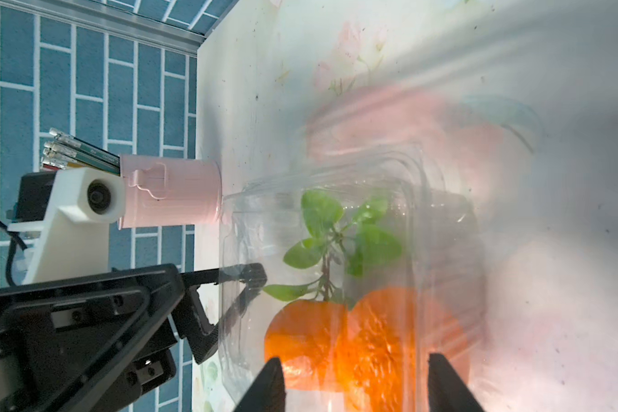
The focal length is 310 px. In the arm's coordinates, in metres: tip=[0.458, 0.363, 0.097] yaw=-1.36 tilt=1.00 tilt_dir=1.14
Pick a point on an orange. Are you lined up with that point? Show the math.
Orange: pixel (381, 366)
Spot straight below the gripper: (481, 316)
Offset right in the picture ≈ -0.009 m
Offset up in the picture ≈ -0.009 m
Picture right, in the arm's axes = (cos(yaw), sin(yaw)) = (cos(-1.36), sin(-1.36)) = (0.209, -0.978)
Picture up, in the arm's axes = (-sin(yaw), cos(yaw)) = (0.978, 0.209)
Move = offset right × picture right + offset up × picture up = -0.009 × (0.209, -0.978) + (-0.009) × (0.978, 0.209) = (-0.011, 0.007) m
Target = tip + move = (0.458, 0.363) + (-0.011, 0.007) = (0.447, 0.370) m
Length of the move = √((-0.011)² + 0.007²) = 0.013 m
Lined up (within 0.02 m)? 0.013 < 0.02, so yes
